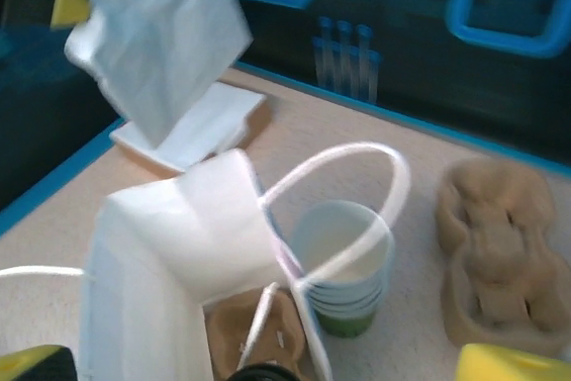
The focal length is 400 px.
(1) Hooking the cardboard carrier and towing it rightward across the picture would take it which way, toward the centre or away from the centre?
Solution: Away from the centre.
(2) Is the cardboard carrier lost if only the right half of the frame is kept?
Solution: No.
